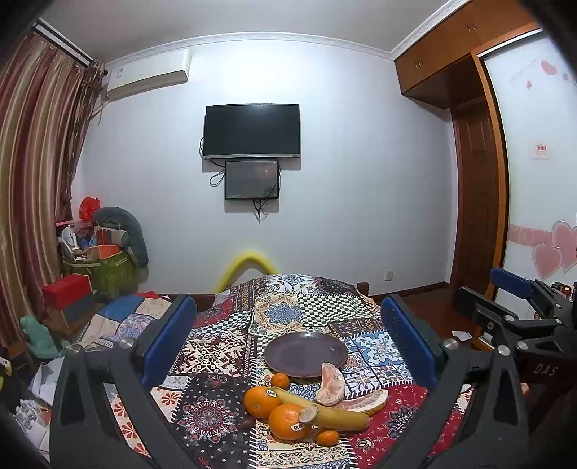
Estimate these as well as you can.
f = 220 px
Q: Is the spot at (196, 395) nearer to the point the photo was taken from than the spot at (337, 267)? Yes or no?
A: yes
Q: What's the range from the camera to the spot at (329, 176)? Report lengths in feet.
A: around 5.6 ft
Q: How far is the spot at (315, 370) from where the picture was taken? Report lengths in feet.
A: around 1.4 ft
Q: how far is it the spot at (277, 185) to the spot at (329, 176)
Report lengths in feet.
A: around 1.4 ft
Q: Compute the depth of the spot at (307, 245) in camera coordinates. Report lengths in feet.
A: around 5.8 ft
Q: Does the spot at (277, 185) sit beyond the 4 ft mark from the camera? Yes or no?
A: yes
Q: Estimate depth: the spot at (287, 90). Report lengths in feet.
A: around 5.1 ft
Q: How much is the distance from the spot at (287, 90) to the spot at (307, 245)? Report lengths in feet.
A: around 4.2 ft
